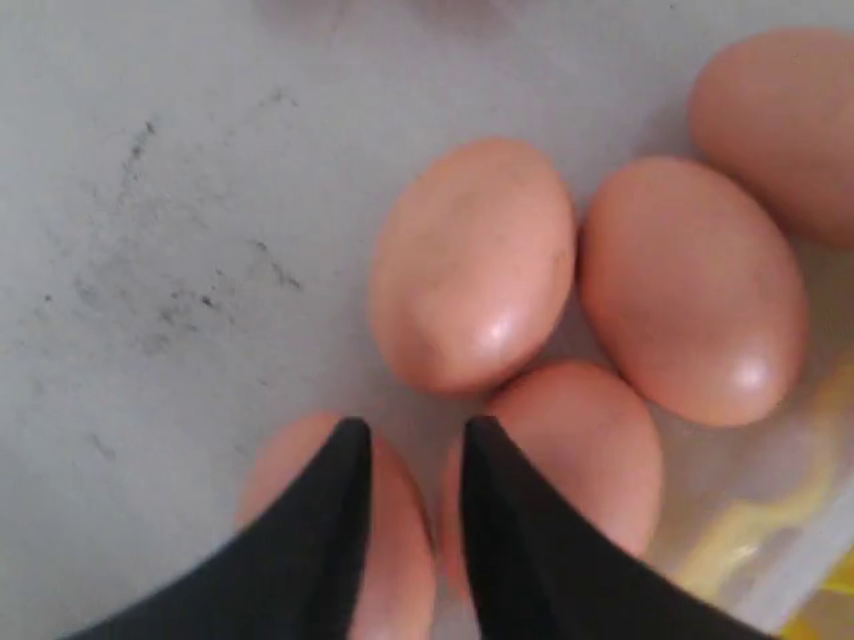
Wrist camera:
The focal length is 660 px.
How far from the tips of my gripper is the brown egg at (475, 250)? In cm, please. 4.2
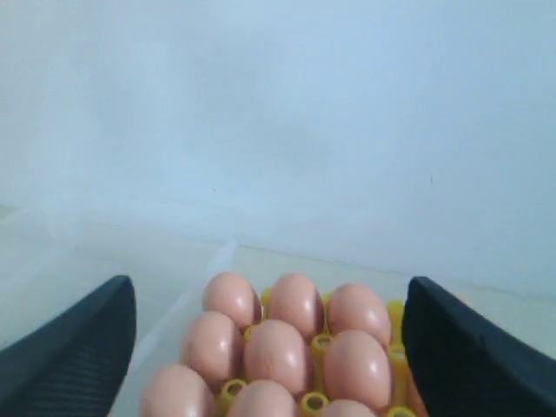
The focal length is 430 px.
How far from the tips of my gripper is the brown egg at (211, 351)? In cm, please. 17.3
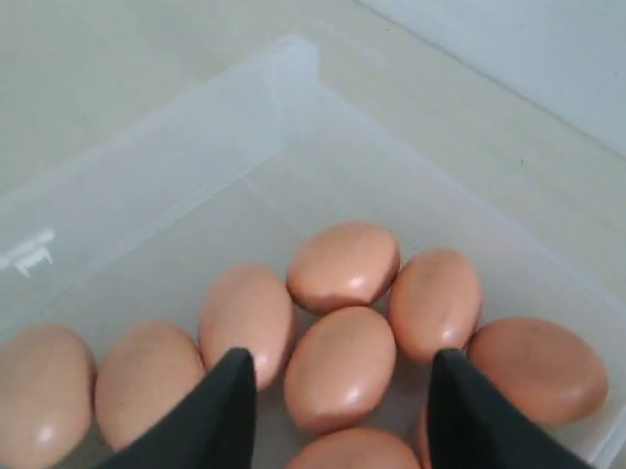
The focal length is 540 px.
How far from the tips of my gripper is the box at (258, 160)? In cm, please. 23.3
